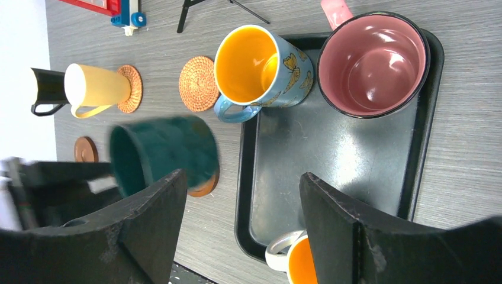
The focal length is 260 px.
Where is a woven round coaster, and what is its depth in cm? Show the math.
Position in the image: (199, 93)
Endpoints: (192, 58), (202, 110)
Size in pixels = sqrt((202 - 192)^2 + (110 - 58)^2) = 53 px
Physical size ≈ 9.7 cm
Distance from the camera = focal length * physical size / size in pixels = 260 * 9.7 / 53 = 47.6 cm
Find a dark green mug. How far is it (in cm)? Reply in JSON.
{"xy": [157, 145], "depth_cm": 22.6}
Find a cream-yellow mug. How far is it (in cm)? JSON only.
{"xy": [96, 87], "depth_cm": 49.3}
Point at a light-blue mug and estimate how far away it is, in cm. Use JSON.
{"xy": [264, 69], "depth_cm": 34.3}
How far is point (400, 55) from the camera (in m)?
0.29
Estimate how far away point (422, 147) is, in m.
0.28
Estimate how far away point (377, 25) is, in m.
0.22
